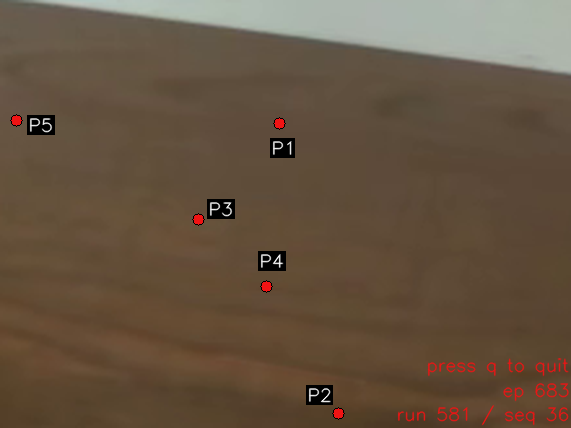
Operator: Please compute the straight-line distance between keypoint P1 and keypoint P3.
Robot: About 10.7 centimetres.
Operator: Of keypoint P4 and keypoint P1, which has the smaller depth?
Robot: keypoint P4
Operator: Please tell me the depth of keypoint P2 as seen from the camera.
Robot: Around 32.2 centimetres.
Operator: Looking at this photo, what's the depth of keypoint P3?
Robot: The depth is 41.7 centimetres.
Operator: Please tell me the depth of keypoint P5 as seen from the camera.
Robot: Roughly 48.0 centimetres.
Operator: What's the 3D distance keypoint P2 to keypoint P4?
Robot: Straight line: 7.6 centimetres.
